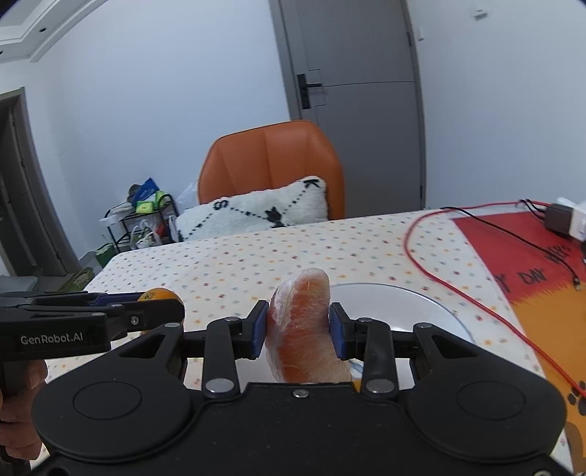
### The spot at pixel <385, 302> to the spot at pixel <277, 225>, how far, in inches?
23.7 inches.

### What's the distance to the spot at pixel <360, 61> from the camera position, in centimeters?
144.6 centimeters.

